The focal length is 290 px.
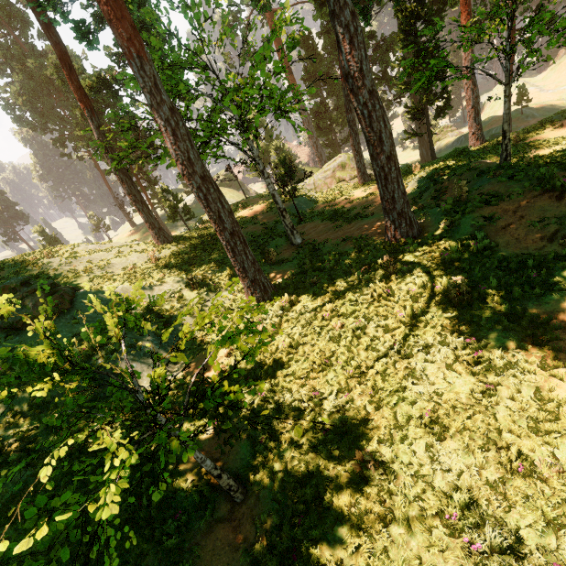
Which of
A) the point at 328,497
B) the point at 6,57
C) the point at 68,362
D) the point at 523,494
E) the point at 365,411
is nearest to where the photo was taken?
the point at 68,362

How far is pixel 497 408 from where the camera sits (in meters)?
5.64

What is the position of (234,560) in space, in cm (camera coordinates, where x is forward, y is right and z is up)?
(531, -90, -506)

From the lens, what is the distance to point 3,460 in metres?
7.45

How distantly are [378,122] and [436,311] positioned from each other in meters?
6.50

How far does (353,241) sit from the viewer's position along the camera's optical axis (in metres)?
13.2

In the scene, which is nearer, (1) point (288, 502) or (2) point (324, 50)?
(1) point (288, 502)

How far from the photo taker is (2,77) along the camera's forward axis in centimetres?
4254

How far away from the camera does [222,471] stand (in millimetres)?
5852

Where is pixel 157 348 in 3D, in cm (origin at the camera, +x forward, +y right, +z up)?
(1143, -495, -257)

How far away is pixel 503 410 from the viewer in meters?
5.58

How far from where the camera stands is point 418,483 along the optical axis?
5.12m

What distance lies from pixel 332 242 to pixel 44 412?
13171mm

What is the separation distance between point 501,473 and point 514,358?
249 cm

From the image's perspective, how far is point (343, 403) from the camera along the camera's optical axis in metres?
6.91

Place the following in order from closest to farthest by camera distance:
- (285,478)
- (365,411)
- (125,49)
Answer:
(285,478), (365,411), (125,49)

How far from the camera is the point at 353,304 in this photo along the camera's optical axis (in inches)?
395

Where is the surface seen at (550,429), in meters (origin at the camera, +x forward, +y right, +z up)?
(5.00, 4.52, -2.48)

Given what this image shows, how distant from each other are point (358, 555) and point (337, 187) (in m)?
28.7

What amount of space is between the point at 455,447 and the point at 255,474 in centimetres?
410

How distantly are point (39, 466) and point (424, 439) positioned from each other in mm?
9004

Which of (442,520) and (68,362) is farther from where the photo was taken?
(442,520)

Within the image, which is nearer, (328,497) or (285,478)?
(328,497)
